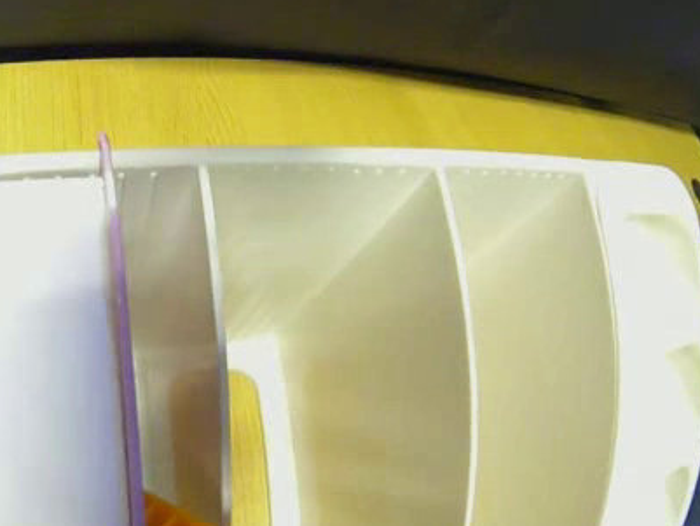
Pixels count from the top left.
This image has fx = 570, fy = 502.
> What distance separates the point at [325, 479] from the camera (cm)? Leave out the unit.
28.8
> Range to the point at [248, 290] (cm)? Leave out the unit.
26.0
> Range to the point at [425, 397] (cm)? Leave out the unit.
21.5
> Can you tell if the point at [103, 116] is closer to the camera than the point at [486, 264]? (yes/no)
no
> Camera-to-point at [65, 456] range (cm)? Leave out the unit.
8.9
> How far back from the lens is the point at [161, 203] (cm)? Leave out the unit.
16.8
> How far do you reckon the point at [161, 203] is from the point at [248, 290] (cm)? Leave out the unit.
10.0
